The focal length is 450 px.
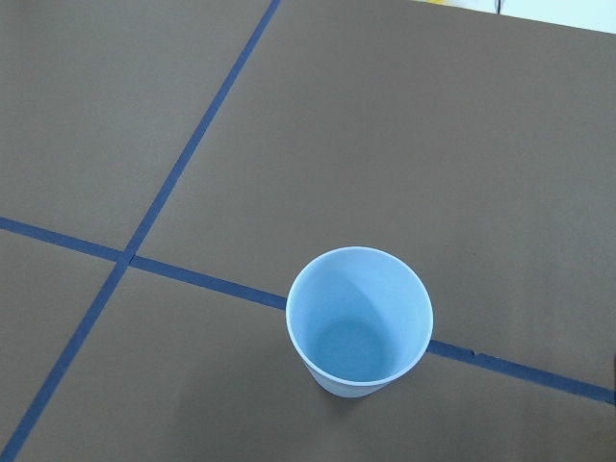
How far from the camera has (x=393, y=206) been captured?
0.372m

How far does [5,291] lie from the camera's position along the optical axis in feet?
1.115

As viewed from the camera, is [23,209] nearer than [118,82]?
Yes

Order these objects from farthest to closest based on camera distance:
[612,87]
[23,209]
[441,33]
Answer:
[441,33] > [612,87] > [23,209]

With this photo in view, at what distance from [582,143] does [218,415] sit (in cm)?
38.3

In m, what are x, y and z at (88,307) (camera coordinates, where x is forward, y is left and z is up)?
(0.332, 0.163, -0.056)

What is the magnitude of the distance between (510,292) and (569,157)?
0.152 m

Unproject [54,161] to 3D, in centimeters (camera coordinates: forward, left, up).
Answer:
(40.7, 23.1, 6.5)

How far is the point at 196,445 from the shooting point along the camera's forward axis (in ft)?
0.924

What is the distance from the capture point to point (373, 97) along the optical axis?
1.445 feet

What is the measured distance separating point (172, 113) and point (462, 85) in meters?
0.288

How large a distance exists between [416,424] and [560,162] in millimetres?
264

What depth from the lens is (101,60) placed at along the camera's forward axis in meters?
0.479

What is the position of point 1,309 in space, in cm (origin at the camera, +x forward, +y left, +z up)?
(33.2, 22.9, -5.7)

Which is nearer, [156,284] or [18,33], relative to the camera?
[156,284]

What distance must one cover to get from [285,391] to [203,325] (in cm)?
7.6

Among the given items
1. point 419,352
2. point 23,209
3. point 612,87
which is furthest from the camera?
point 612,87

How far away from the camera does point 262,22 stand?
1.662ft

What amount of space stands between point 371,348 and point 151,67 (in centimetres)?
36.7

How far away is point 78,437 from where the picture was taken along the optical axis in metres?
0.285

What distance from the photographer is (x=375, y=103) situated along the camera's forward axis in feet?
1.432

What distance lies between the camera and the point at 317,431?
28.4 centimetres

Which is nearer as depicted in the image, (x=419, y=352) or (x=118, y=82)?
(x=419, y=352)
